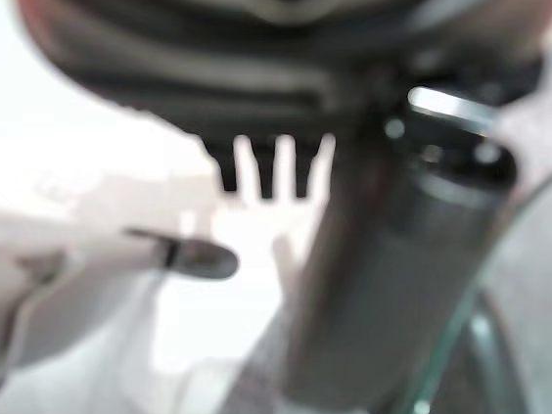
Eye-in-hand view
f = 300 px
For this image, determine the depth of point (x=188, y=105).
About 2 in from the camera.
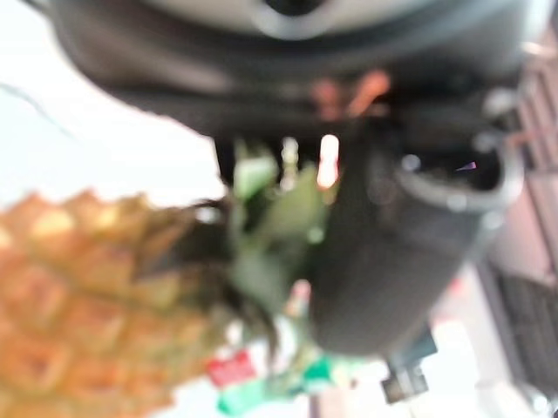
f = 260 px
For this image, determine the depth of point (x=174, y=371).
About 4 in from the camera.
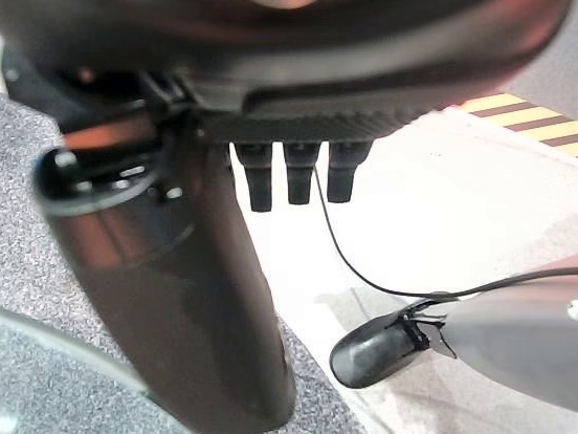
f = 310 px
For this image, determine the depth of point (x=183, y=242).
About 2 in from the camera.
